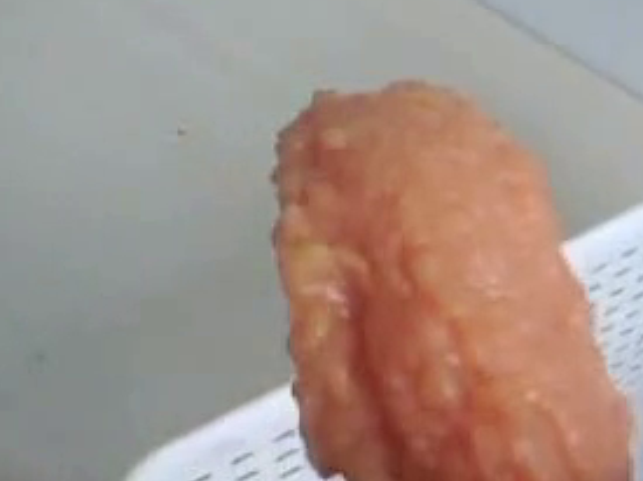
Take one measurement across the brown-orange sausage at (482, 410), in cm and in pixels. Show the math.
Real span ≈ 2.9 cm
Edges: (318, 463), (605, 372)
Span in pixels = √((605 - 318)² + (463 - 372)²) = 301 px
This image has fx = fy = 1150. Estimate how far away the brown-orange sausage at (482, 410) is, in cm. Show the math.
Distance from the camera = focal length · real span / span in pixels = 1150 · 2.9 / 301 = 11.1 cm
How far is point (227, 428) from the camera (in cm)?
23.3
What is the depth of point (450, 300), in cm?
10.7
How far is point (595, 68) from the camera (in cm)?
45.2
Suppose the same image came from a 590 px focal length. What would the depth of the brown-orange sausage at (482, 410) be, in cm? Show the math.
Distance from the camera = focal length · real span / span in pixels = 590 · 2.9 / 301 = 5.7 cm
